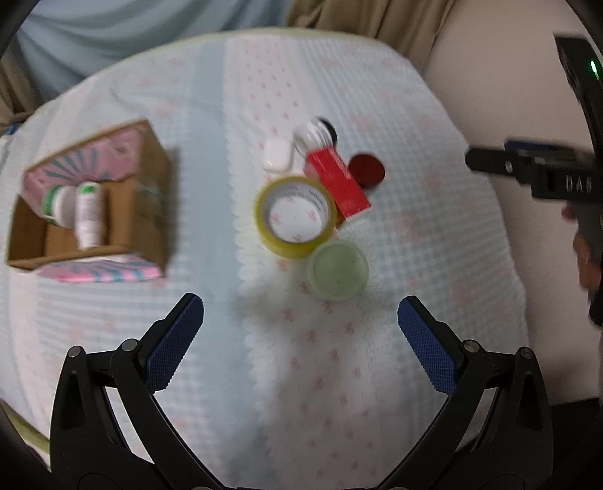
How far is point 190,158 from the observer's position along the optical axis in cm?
31.4

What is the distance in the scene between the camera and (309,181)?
11.16 inches

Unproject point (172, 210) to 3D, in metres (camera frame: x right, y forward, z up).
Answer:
(-0.179, 0.286, 0.029)

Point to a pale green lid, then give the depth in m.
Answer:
(337, 270), 0.253 m

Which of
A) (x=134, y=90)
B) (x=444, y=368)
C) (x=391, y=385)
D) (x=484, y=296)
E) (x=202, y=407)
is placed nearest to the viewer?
(x=444, y=368)

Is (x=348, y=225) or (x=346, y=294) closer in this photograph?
(x=346, y=294)

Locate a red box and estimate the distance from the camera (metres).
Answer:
(338, 182), 0.285 metres

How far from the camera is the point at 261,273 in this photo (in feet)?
0.904

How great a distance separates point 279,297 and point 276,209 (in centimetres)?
11.3

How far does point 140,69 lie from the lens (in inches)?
14.93

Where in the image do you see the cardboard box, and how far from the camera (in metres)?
(145, 211), 0.218 metres

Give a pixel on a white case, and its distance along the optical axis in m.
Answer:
(277, 154), 0.320 m

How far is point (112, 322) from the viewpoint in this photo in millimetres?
221

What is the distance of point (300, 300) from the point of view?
0.269m

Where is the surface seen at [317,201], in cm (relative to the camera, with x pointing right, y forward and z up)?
(2.1, 29.7, 3.9)

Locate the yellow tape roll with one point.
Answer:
[295,216]

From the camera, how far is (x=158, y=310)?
0.241 m

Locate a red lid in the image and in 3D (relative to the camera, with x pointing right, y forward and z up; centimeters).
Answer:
[366,169], at (8.8, 29.9, 8.4)

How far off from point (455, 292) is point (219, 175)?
390 millimetres

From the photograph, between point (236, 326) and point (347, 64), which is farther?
point (347, 64)

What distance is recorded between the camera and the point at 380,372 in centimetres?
24.1

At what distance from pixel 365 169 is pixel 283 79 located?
0.878 feet

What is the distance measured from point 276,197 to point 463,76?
27.41 inches
